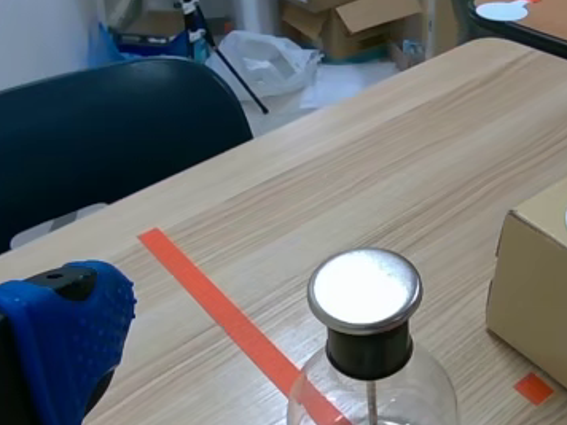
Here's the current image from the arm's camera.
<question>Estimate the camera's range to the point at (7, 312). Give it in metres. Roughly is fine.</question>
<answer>approx. 0.09 m</answer>
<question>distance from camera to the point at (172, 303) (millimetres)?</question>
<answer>approx. 487 mm</answer>
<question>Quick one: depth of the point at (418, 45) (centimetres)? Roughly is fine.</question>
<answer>approx. 231 cm</answer>
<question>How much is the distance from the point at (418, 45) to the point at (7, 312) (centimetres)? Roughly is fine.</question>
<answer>approx. 237 cm</answer>
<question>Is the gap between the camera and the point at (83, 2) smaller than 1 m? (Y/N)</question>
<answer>N</answer>
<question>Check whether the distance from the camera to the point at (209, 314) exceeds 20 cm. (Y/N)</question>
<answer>Y</answer>
